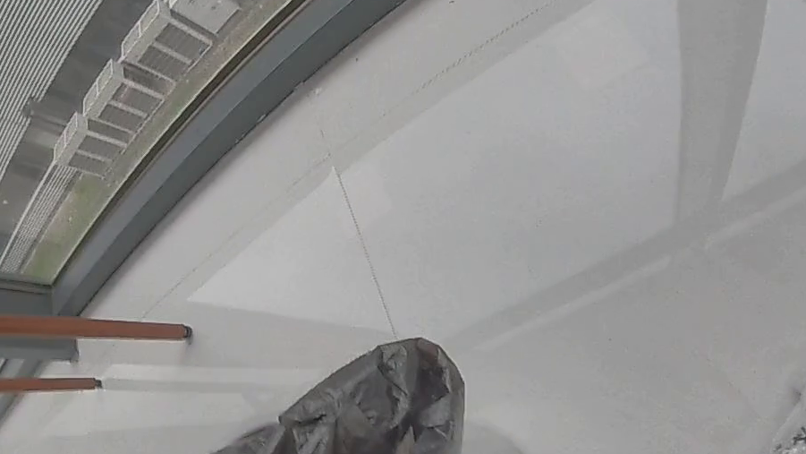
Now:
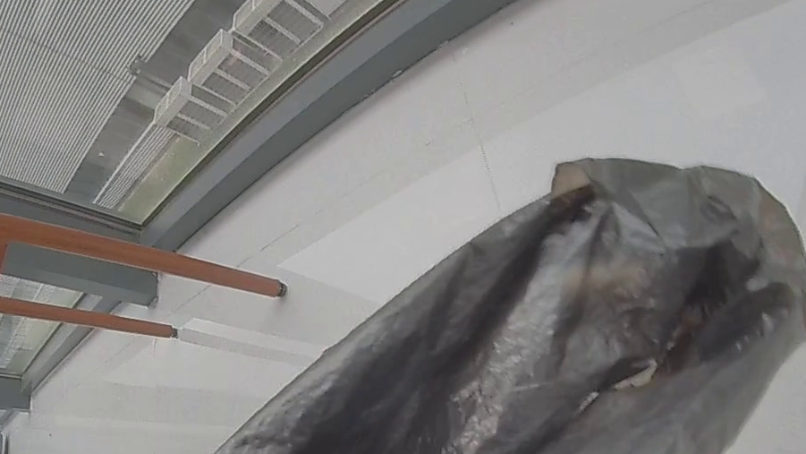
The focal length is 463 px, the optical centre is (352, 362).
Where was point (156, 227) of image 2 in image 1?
[67, 283]
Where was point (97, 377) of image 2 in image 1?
[32, 435]
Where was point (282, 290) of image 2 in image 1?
[188, 333]
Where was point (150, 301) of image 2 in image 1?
[71, 356]
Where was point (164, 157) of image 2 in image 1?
[60, 210]
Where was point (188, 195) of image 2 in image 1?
[89, 251]
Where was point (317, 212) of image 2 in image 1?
[208, 254]
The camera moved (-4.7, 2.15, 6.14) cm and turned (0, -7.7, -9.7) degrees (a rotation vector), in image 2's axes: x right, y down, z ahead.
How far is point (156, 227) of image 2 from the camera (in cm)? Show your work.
Same point in image 1: (67, 283)
Lens distortion: too large to triangulate
Depth ≈ 90.6 cm
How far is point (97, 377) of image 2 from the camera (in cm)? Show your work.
Same point in image 1: (32, 435)
Lens distortion: too large to triangulate
Depth ≈ 119.2 cm
